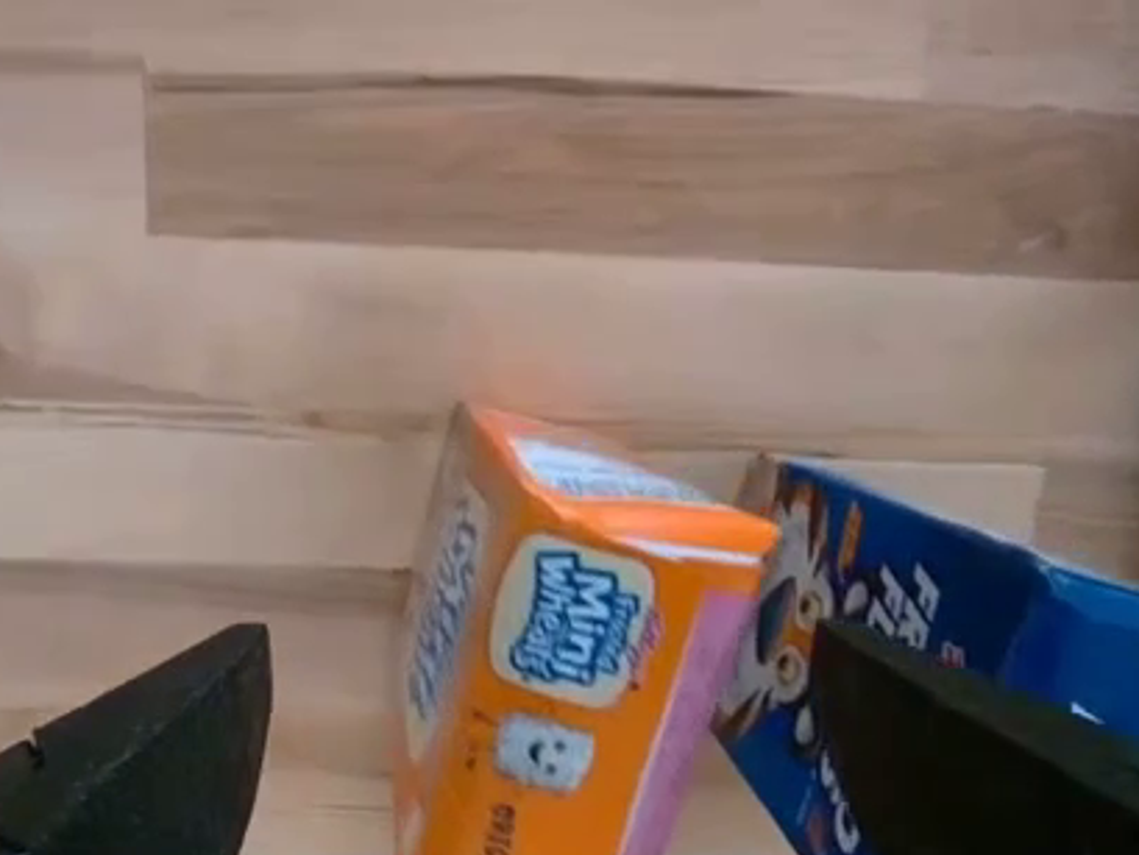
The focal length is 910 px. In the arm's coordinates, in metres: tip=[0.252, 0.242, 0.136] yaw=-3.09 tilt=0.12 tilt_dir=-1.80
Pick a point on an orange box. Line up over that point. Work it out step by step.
Orange box: at (588, 575)
Going straight down, the gripper lands at: (532, 596)
Gap right in the image ≈ 0.008 m
Gap up in the image ≈ 0.004 m
Image right, in the arm's axes = (cos(yaw), sin(yaw)) = (cos(-3.09), sin(-3.09)) = (-0.999, -0.052)
Image up, in the arm's axes = (-sin(yaw), cos(yaw)) = (0.052, -0.999)
Move = gap right × image right + gap up × image up = 0.008 × (-0.999, -0.052) + 0.004 × (0.052, -0.999) = (-0.008, -0.004) m
Target = tip + move = (0.252, 0.242) + (-0.008, -0.004) = (0.244, 0.238) m
Length of the move = √((-0.008)² + (-0.004)²) = 0.009 m
Lined up before the move (within 0.02 m)? 0.009 < 0.02, so yes
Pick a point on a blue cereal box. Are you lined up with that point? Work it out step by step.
Blue cereal box: at (1132, 658)
Going straight down, the gripper lands at: (532, 596)
Gap right in the image ≈ 0.093 m
Gap up in the image ≈ -0.011 m
Image right, in the arm's axes = (cos(yaw), sin(yaw)) = (cos(-3.09), sin(-3.09)) = (-0.999, -0.052)
Image up, in the arm's axes = (-sin(yaw), cos(yaw)) = (0.052, -0.999)
Move = gap right × image right + gap up × image up = 0.093 × (-0.999, -0.052) + (-0.011) × (0.052, -0.999) = (-0.093, 0.006) m
Target = tip + move = (0.252, 0.242) + (-0.093, 0.006) = (0.159, 0.248) m
Length of the move = √((-0.093)² + 0.006²) = 0.093 m
Lined up (within 0.02 m)? 0.093 ≥ 0.02, so no
